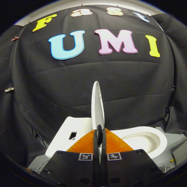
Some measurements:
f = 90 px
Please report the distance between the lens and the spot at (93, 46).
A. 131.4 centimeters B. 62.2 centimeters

B.

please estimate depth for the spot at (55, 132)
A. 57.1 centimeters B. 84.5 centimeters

B.

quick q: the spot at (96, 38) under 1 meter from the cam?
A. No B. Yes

B.

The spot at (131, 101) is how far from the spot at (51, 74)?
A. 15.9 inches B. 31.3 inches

B.

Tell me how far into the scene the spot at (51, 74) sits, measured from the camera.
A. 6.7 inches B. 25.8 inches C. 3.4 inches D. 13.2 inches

B.

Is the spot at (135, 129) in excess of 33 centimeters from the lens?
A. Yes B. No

A.

